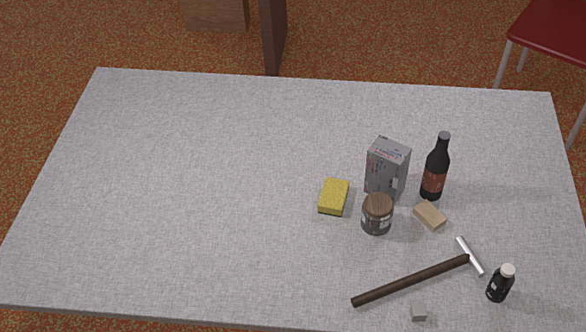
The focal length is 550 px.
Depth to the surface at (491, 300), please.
127 cm

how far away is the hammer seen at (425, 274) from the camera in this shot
130 cm

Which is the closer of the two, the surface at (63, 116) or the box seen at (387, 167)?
the box seen at (387, 167)

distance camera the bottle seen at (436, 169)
136 cm

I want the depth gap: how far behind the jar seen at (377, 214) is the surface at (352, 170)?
22 cm

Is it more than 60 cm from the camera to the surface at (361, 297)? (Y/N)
Y

